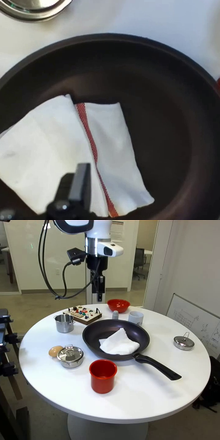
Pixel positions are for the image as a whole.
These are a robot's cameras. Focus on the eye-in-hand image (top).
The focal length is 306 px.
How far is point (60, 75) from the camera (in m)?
0.351
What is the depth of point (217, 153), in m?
0.363
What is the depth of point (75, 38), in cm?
30.0
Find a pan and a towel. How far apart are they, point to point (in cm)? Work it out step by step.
Pan: at (170, 98), depth ≈ 37.1 cm
Towel: at (49, 144), depth ≈ 35.6 cm
Difference across the image ≈ 15.4 cm
Depth difference = 37.1 − 35.6 = 1.5 cm
Total distance = √(difference across the image² + depth difference²) = √(15.4² + 1.5²) = 15.5 cm
